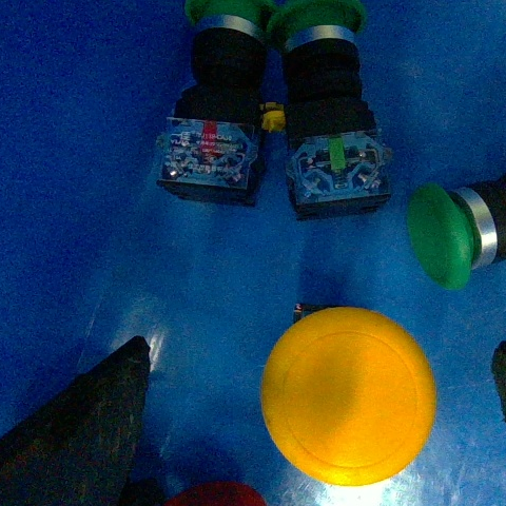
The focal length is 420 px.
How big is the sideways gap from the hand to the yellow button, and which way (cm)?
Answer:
right: 0.6
